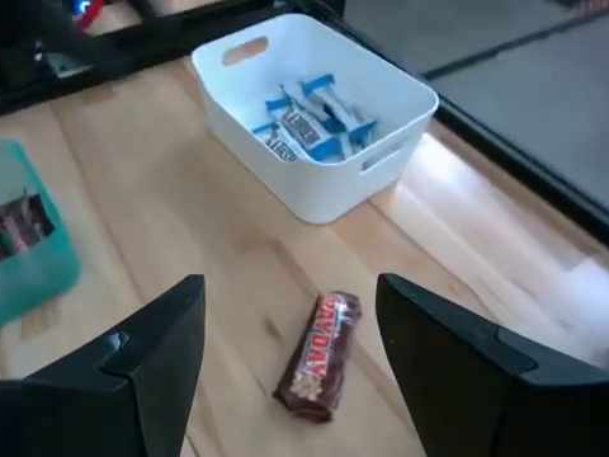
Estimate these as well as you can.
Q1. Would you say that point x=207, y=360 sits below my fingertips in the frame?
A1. Yes.

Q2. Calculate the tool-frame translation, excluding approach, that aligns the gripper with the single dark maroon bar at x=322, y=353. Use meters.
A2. It's 0.027 m to the right and 0.113 m down.

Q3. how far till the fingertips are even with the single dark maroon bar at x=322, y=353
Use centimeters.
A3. That'd be 12.2 cm.

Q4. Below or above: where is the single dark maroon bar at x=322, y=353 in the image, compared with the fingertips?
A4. In the image, the single dark maroon bar at x=322, y=353 is below the fingertips.

